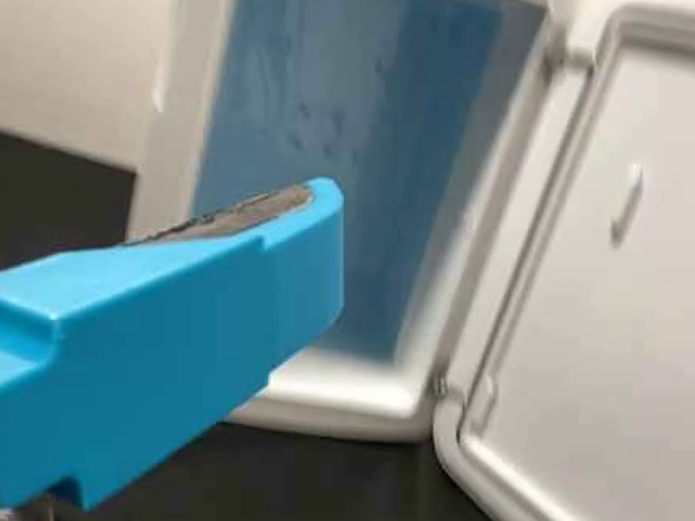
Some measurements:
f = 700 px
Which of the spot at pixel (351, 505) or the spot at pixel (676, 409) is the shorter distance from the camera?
The spot at pixel (676, 409).
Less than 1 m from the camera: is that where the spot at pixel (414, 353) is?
Yep.
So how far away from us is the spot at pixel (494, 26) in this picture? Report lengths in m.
0.554 m.
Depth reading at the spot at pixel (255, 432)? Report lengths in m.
0.528 m.
